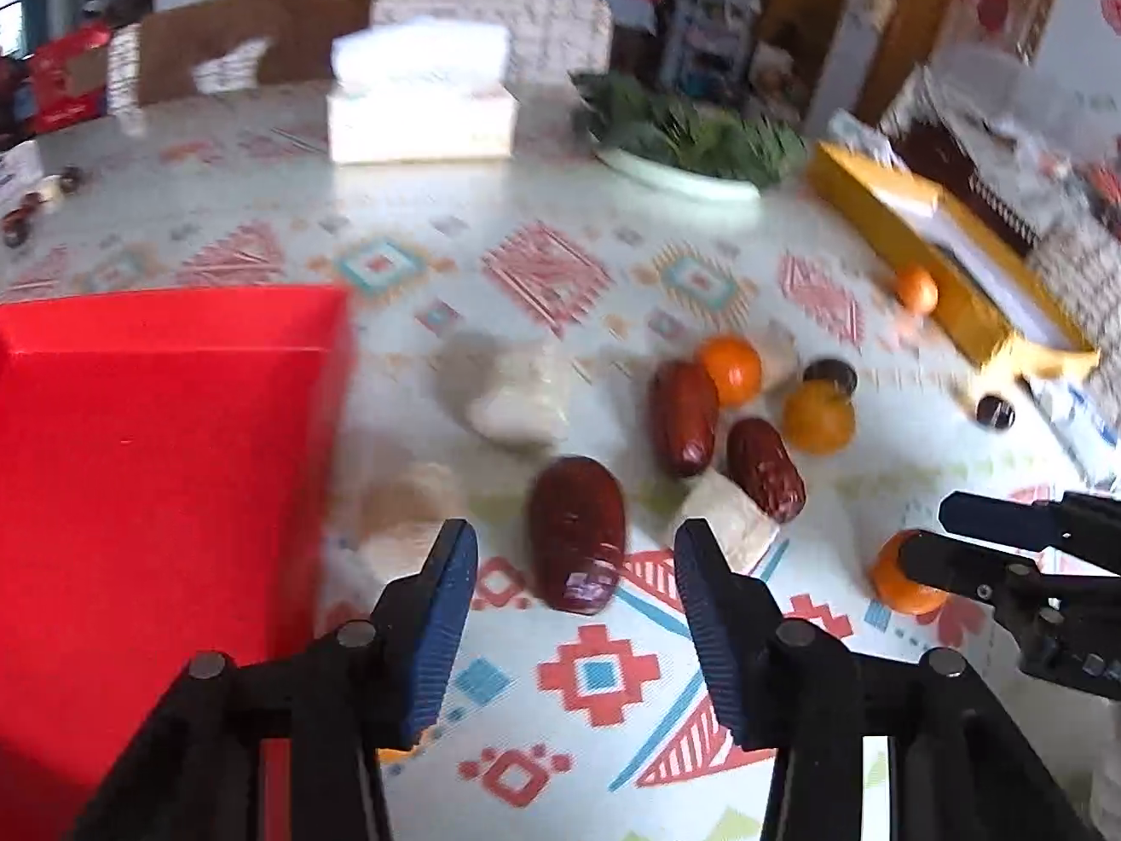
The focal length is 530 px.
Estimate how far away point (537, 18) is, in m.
0.721
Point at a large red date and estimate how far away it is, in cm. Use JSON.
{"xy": [579, 537], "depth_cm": 14.9}
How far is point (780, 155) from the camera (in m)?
0.406
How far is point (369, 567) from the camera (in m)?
0.155
